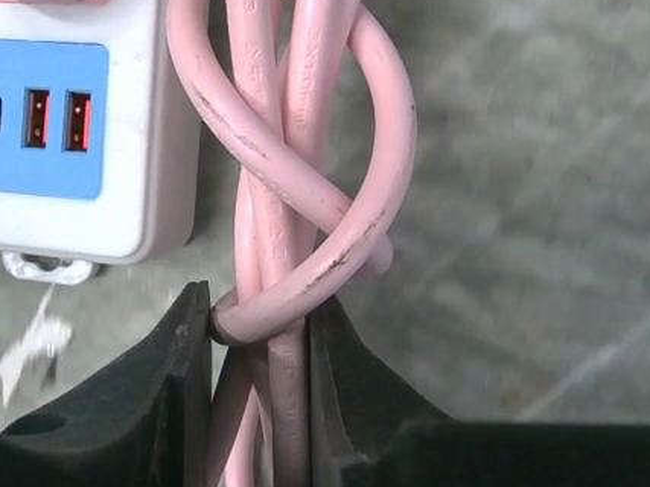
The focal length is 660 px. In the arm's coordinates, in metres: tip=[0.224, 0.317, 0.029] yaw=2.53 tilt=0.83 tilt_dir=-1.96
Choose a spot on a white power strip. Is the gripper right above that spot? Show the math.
White power strip: pixel (26, 122)
Going straight down, the gripper lands at: (289, 287)
Gap right in the image ≈ -0.051 m
Gap up in the image ≈ 0.040 m
Image right, in the arm's axes = (cos(yaw), sin(yaw)) = (cos(2.53), sin(2.53)) = (-0.819, 0.574)
Image up, in the arm's axes = (-sin(yaw), cos(yaw)) = (-0.574, -0.819)
Move = gap right × image right + gap up × image up = -0.051 × (-0.819, 0.574) + 0.040 × (-0.574, -0.819) = (0.019, -0.062) m
Goal = tip + move = (0.224, 0.317) + (0.019, -0.062) = (0.243, 0.255) m
Length of the move = √(0.019² + (-0.062)²) = 0.065 m
Lined up (within 0.02 m)? 0.065 ≥ 0.02, so no
